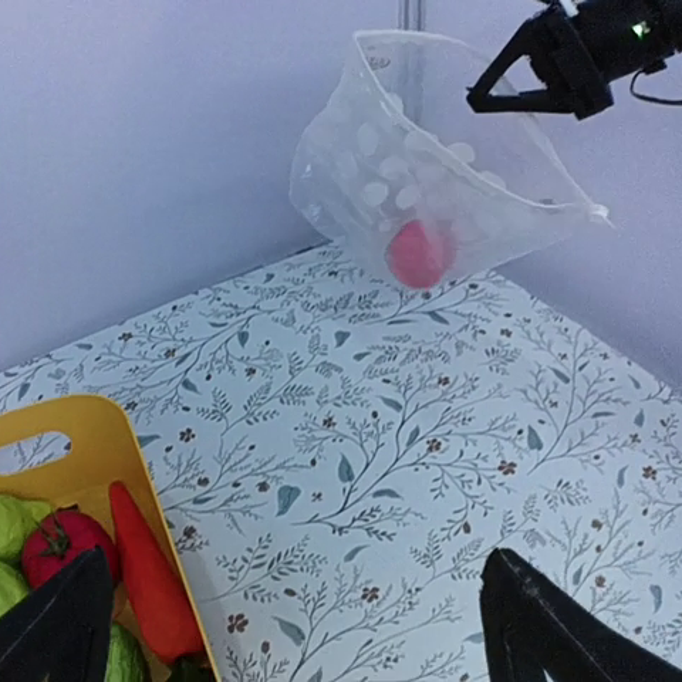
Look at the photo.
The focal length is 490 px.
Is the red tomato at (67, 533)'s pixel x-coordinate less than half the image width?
yes
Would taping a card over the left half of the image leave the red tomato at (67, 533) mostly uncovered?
no
